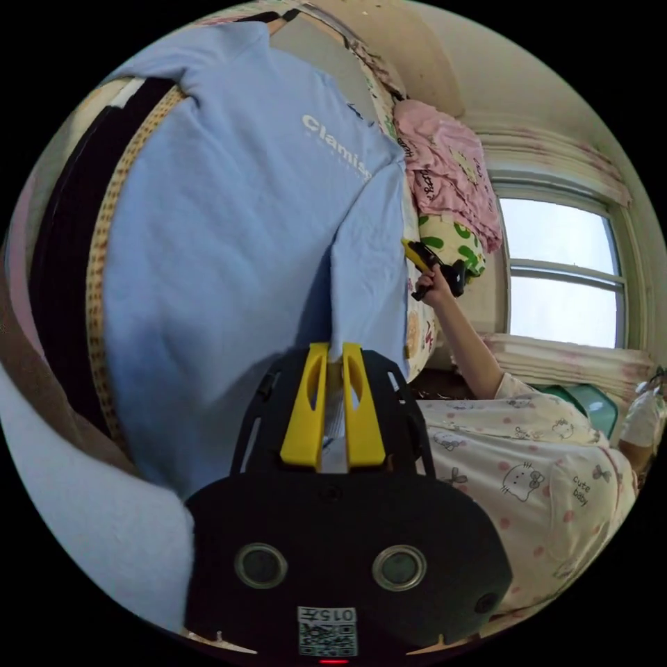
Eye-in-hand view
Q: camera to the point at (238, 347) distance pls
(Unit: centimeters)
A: 16.3 cm
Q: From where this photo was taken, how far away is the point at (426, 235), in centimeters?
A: 85.9 cm
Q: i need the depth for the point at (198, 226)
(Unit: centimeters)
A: 11.6 cm
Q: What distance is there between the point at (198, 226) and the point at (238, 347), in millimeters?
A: 110 mm
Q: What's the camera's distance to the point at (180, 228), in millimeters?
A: 105 mm
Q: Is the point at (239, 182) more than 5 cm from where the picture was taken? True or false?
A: true
